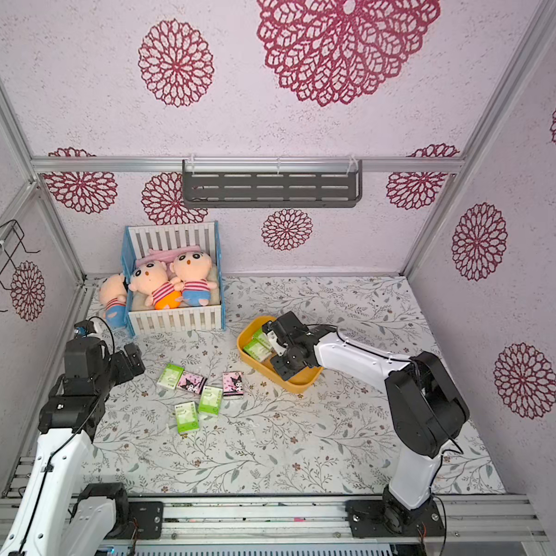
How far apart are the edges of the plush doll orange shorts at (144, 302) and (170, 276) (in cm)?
11.0
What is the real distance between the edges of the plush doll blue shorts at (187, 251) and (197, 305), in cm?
16.7
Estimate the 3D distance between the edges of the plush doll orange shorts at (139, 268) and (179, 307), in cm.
17.0
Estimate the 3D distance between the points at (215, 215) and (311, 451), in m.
0.742
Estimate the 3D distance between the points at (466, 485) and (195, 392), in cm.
68.2
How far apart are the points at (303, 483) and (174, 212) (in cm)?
84.6
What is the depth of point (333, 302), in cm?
116.4
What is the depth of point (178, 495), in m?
0.811
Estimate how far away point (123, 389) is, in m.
0.964
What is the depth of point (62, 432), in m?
0.503
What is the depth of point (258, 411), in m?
0.926
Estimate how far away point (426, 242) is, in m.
1.147
